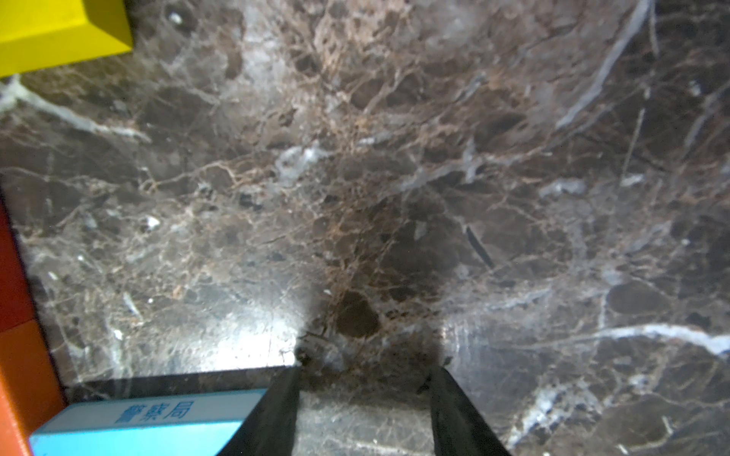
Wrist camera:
lateral delta fingertips to the light blue block
Use centimetres.
Answer: 5.9 centimeters left
Based on the wrist camera, what up or down move of the end effector aligns it with the light blue block in centimetres?
Answer: 0.5 centimeters down
